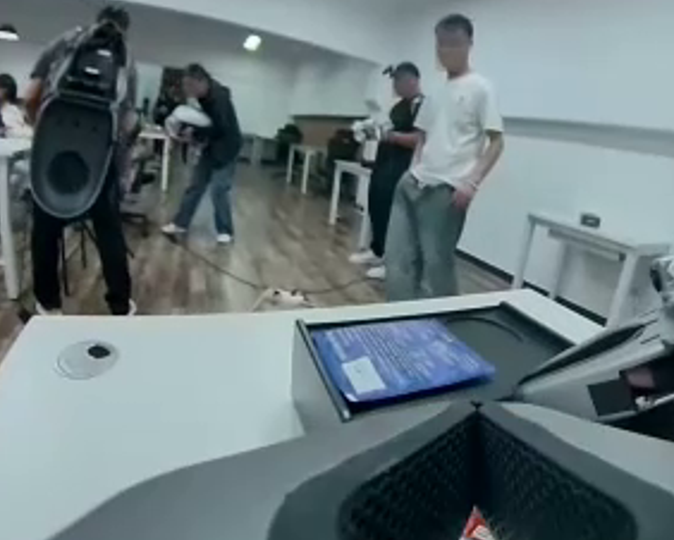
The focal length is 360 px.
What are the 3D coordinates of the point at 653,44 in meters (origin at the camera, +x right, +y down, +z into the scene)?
(1.885, -1.444, 1.396)

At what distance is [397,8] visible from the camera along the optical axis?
3988 mm

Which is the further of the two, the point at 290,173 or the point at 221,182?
the point at 290,173

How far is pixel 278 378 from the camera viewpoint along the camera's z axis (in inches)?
14.76

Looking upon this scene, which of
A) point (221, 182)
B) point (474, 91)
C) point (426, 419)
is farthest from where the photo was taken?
point (221, 182)

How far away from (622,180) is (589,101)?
643mm

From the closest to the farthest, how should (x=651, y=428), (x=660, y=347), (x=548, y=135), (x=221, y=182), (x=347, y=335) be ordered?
(x=660, y=347), (x=651, y=428), (x=347, y=335), (x=548, y=135), (x=221, y=182)

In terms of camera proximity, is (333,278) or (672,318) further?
(333,278)

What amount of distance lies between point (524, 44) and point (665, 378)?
3244 mm

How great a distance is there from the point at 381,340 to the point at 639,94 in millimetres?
2508

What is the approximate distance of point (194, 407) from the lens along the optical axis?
32.6 centimetres

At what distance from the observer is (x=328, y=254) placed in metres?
3.163

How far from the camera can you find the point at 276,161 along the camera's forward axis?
6279 mm

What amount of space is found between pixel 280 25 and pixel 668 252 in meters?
4.417

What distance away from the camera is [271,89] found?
564.4 centimetres

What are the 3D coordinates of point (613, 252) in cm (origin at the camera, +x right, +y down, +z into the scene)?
(152.6, -7.0, 162.6)

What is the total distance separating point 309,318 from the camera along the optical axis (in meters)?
0.491

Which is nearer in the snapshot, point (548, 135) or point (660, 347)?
point (660, 347)

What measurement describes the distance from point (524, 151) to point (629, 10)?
1376mm

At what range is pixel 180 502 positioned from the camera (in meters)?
0.068

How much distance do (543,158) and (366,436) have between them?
9.618ft

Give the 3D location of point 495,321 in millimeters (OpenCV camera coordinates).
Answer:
(167, 60, 364)

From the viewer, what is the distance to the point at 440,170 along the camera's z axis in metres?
1.491
